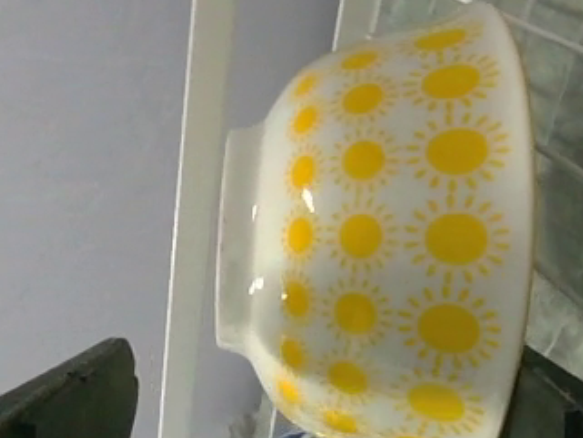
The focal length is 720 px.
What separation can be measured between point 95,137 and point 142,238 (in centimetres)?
7.7

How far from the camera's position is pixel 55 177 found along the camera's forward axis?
1.417 ft

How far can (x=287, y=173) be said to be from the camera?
0.429ft

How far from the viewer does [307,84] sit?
0.138 m

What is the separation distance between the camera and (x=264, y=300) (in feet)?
0.433

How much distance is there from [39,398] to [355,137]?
0.216 feet

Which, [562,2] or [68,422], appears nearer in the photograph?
[68,422]

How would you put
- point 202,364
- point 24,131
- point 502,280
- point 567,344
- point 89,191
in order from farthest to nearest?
1. point 202,364
2. point 89,191
3. point 24,131
4. point 567,344
5. point 502,280

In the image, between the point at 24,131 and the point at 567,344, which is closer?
the point at 567,344

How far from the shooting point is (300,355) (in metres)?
0.127

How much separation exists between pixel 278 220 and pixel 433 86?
0.036 metres

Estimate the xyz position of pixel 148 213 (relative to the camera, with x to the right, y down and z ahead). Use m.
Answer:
(-0.091, -0.003, 0.464)

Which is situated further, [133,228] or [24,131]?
[133,228]

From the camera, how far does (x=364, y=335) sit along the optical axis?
0.120 metres

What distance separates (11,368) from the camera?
1.614ft

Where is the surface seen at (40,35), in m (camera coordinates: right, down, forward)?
(-0.131, -0.096, 0.390)

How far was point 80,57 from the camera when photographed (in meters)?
0.402

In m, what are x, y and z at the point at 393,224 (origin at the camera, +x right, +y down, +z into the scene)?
(0.017, 0.001, 0.116)

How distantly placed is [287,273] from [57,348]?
408mm

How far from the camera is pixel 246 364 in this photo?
56.1cm

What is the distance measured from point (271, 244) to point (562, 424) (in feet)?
0.193

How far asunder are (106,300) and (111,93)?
0.479ft

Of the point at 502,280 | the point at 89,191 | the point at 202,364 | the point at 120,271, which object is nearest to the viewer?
the point at 502,280
